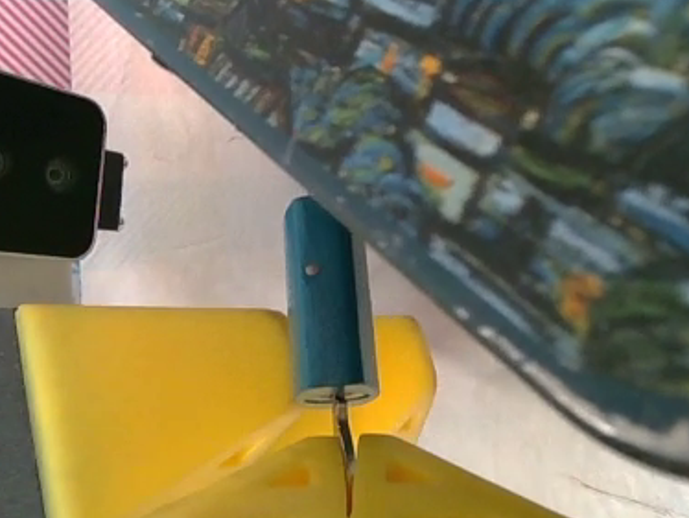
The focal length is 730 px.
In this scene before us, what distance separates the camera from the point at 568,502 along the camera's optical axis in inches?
7.21

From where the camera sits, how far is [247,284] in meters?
0.334

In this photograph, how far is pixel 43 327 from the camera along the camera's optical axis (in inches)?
3.98

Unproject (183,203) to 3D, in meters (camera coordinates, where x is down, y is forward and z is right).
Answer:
(-0.031, 0.397, -0.089)

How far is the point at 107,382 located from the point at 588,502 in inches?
4.97

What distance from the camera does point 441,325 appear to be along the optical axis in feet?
0.714

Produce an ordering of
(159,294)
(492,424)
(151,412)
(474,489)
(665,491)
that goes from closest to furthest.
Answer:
(474,489), (151,412), (665,491), (492,424), (159,294)

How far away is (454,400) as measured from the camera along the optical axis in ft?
0.712

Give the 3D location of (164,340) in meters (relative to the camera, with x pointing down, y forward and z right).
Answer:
(0.011, 0.103, -0.025)

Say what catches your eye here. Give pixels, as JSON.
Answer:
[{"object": "key", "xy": [345, 417]}, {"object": "tin", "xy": [583, 34]}]

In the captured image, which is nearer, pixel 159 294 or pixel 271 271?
pixel 271 271

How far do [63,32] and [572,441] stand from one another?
2.077 feet

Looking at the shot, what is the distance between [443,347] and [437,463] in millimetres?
135

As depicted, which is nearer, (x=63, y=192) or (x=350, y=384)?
(x=350, y=384)

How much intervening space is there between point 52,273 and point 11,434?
78mm

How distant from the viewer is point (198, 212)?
0.379 metres

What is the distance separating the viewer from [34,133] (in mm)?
165

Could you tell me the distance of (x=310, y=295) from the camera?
9.3 cm
